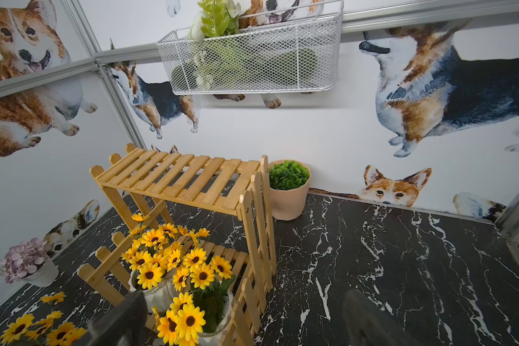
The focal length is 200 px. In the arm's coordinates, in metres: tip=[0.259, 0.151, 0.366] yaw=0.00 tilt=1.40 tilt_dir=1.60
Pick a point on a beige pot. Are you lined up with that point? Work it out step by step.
Beige pot: pixel (289, 200)
Going straight down, the gripper lands: below the image
Offset right in the image ≈ 0.069 m
Offset up in the image ≈ 0.352 m
Image right, in the arm's axes = (cos(yaw), sin(yaw)) = (cos(0.00), sin(0.00)) = (1.000, 0.000)
Image up, in the arm's axes = (-sin(yaw), cos(yaw)) = (0.000, 1.000)
Move = offset right · image right + offset up · image up = 0.069 · (1.000, 0.000) + 0.352 · (0.000, 1.000) = (0.069, 0.352) m
New position = tip + move = (0.259, 0.151) + (0.069, 0.352) = (0.328, 0.503) m
Length of the move = √(0.069² + 0.352²) = 0.359 m
Lined up (within 0.02 m)? 0.359 ≥ 0.02, so no
